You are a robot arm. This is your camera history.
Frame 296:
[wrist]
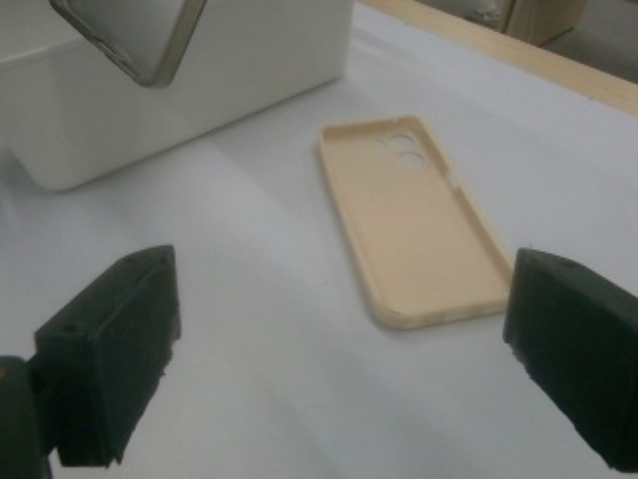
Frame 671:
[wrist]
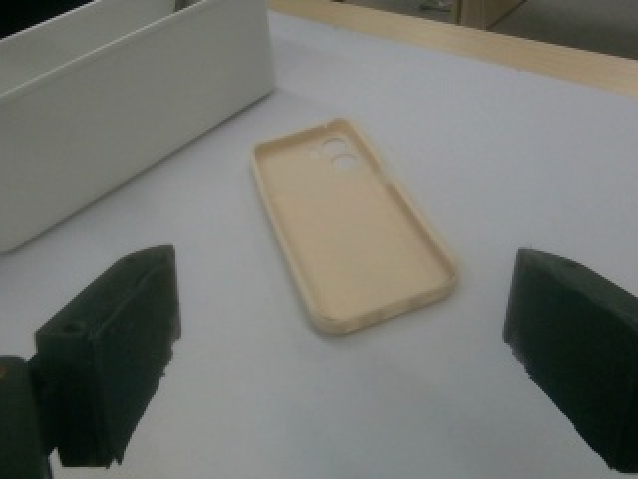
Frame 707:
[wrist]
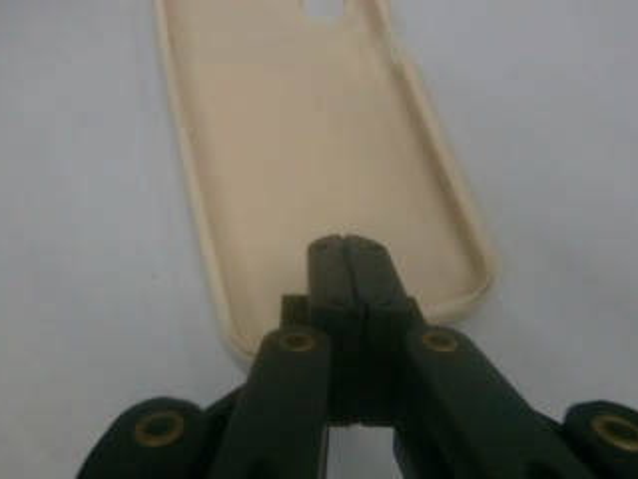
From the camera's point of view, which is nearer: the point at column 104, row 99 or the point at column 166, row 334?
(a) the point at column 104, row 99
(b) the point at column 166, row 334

(b)

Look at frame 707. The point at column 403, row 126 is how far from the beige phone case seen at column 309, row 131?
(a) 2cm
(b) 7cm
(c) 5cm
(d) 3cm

(d)

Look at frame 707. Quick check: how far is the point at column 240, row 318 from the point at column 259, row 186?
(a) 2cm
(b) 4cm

(b)

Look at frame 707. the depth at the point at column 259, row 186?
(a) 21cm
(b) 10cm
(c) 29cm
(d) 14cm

(d)

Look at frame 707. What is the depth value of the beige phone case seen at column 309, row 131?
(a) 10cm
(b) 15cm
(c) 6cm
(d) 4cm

(b)

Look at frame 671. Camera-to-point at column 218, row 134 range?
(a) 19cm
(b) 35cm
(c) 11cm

(b)

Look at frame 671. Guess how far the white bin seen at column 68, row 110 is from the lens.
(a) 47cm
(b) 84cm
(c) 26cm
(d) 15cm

(c)

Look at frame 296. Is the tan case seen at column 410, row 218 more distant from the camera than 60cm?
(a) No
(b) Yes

(a)

